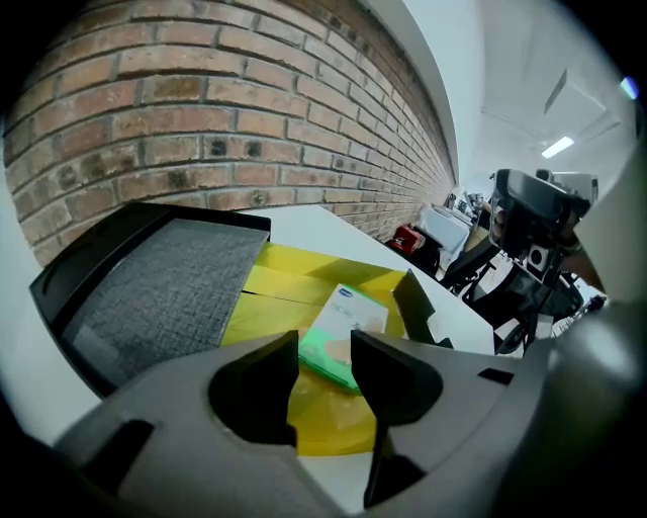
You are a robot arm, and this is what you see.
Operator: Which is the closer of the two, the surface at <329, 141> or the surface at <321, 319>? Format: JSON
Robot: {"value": "surface at <321, 319>"}
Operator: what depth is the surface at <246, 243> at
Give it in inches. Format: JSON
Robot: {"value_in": 6.3}
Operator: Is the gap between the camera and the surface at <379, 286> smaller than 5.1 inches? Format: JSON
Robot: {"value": false}
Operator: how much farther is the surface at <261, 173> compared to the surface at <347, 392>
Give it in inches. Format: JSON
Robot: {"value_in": 8.9}
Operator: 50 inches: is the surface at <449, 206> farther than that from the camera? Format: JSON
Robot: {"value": true}
